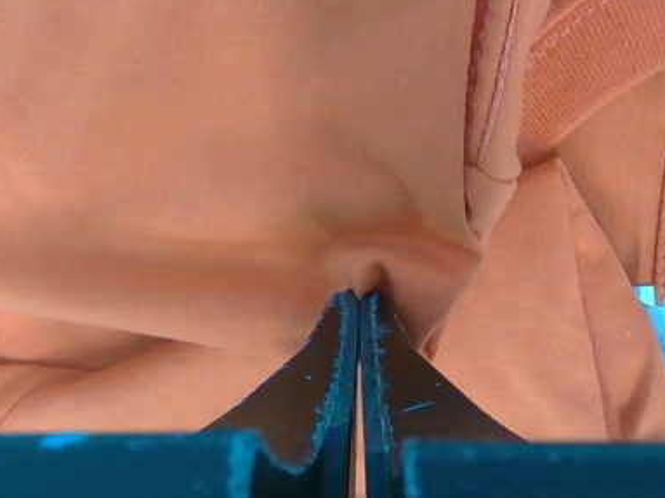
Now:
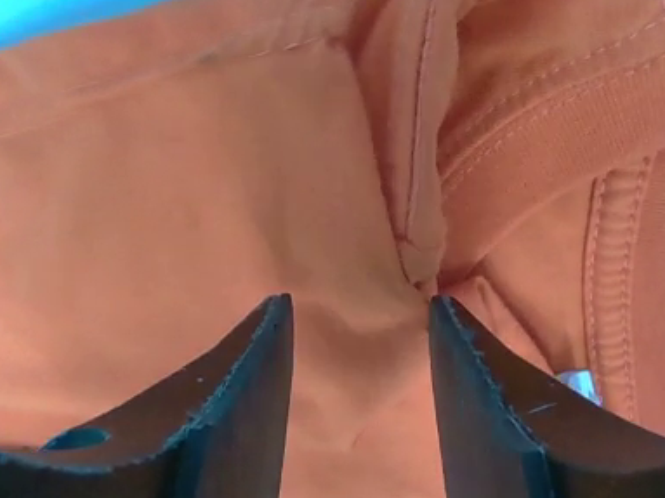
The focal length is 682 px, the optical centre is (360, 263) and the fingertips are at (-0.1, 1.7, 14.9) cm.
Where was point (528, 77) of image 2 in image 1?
out of view
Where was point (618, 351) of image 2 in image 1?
out of view
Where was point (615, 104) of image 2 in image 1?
out of view
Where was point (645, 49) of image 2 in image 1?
out of view
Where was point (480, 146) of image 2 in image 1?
[583, 3]
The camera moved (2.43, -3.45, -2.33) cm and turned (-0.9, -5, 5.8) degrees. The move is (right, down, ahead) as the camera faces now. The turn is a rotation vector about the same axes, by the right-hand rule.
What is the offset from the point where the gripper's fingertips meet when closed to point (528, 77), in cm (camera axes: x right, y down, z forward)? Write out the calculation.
Match in image 1: out of view, so can't triangulate
Estimated depth ≈ 14.8 cm
Right of the camera = (x - centre x) · depth / focal length = (528 - 360) · 14.8 / 682 = 3.6 cm
Down from the camera = (y - centre y) · depth / focal length = (77 - 263) · 14.8 / 682 = -4.0 cm
Offset = (right, down, depth) - fingertips = (3.6, -4.0, 14.8) - (-0.1, 1.7, 14.9) = (3.7, -5.7, -0.1) cm
Is that point where the fingertips would close? no
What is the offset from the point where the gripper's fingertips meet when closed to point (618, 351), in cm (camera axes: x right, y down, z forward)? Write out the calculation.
Match in image 1: out of view, so can't triangulate
Estimated depth ≈ 17.5 cm
Right of the camera = (x - centre x) · depth / focal length = (618 - 360) · 17.5 / 682 = 6.6 cm
Down from the camera = (y - centre y) · depth / focal length = (351 - 263) · 17.5 / 682 = 2.3 cm
Offset = (right, down, depth) - fingertips = (6.6, 2.3, 17.5) - (-0.1, 1.7, 14.9) = (6.7, 0.6, 2.6) cm
Is that point where the fingertips would close? no
